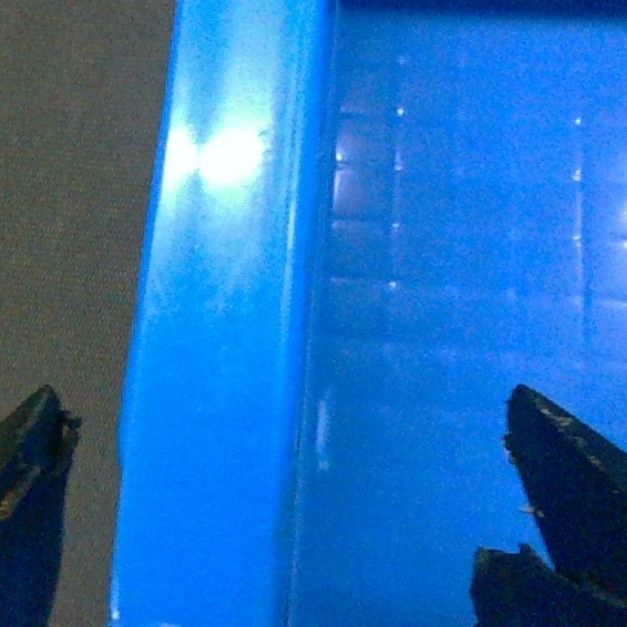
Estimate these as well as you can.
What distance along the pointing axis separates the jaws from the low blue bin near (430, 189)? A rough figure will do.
13 centimeters
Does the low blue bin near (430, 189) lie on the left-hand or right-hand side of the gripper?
right
